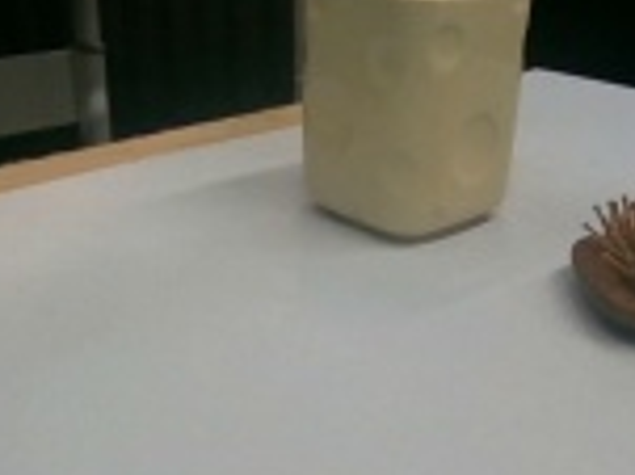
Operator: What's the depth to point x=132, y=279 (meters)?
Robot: approx. 0.377 m
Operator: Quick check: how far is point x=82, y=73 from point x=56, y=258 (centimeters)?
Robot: approx. 157.8 cm
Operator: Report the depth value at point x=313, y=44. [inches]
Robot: approx. 16.6 in
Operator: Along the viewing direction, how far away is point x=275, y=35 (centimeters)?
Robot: approx. 261.1 cm
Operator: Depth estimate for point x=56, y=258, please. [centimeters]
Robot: approx. 39.3 cm
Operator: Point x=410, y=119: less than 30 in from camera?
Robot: yep
